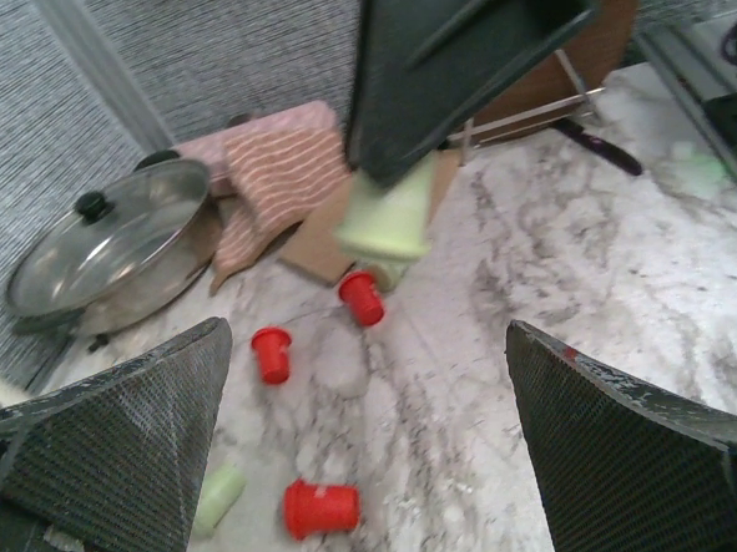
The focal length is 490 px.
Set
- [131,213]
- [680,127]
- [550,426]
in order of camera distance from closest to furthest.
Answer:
[550,426] → [680,127] → [131,213]

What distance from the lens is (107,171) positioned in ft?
2.496

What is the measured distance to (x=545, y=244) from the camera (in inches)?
16.81

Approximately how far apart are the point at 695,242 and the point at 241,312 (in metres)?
0.415

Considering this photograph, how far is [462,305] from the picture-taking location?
41.1 centimetres

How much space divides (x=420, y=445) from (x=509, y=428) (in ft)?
0.200

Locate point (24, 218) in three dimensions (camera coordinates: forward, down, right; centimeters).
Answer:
(63.0, -7.4, -44.7)

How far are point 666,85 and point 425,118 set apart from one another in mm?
515

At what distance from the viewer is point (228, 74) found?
0.750m

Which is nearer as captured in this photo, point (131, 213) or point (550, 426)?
point (550, 426)

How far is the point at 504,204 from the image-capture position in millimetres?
484

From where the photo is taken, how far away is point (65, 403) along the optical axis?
84 millimetres

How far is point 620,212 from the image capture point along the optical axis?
16.62 inches

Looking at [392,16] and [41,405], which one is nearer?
[41,405]

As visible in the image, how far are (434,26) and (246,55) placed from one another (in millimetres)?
669

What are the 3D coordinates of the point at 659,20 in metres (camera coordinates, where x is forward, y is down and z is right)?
(0.621, -0.331, 0.377)

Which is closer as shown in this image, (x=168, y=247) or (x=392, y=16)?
(x=392, y=16)

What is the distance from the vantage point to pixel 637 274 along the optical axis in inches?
14.61

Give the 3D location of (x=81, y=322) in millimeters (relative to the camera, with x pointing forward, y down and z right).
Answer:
(519, 49, -306)

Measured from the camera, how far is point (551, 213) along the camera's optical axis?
45.1 centimetres

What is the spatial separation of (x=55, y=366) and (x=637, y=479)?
2.090 feet

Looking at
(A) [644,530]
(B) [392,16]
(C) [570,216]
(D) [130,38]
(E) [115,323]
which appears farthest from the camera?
(D) [130,38]

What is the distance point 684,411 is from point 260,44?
0.764m
